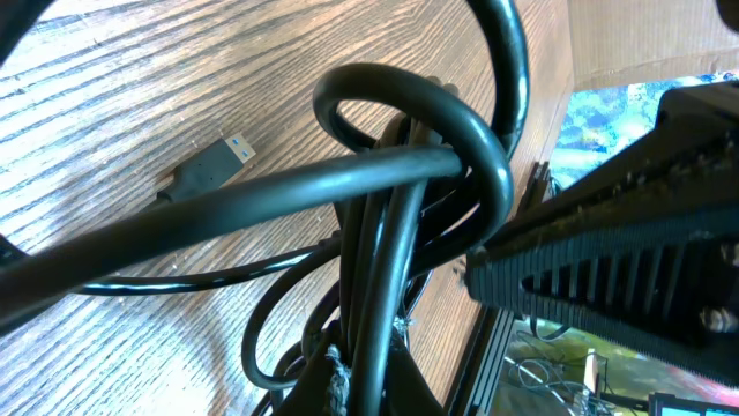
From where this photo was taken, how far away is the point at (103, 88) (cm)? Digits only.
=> 12.0
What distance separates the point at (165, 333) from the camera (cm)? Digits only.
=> 13.8
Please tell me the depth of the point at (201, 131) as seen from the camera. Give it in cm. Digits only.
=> 14.8
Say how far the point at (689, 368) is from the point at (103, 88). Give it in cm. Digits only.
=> 19.6
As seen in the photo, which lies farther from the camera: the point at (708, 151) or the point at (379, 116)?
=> point at (379, 116)
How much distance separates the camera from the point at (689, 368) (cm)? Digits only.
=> 10.4
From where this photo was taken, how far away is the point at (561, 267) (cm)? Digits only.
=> 11.2
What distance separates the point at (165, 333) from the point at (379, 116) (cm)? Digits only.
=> 17.2
